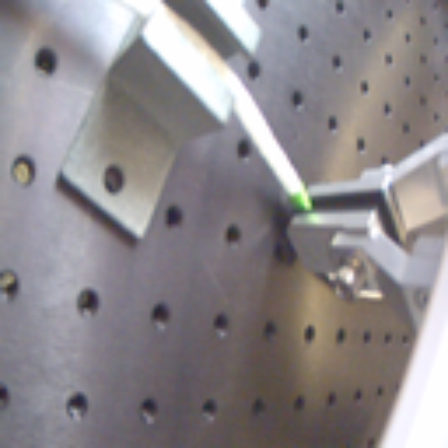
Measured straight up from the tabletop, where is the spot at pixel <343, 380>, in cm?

Its height is 0.0 cm.

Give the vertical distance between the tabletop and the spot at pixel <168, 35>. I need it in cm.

It's 2.9 cm up.

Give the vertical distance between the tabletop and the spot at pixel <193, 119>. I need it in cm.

It's 1.9 cm up.

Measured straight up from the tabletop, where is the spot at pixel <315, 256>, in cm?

Its height is 2.1 cm.

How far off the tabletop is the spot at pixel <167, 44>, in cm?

Its height is 2.9 cm.

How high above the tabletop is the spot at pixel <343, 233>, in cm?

Its height is 3.7 cm.

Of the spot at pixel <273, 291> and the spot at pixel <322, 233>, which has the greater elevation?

It's the spot at pixel <322, 233>.

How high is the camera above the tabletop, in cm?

The camera is at 10.7 cm.

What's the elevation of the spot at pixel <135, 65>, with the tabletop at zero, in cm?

It's 1.7 cm up.

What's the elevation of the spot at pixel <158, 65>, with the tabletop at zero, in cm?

Its height is 2.5 cm.

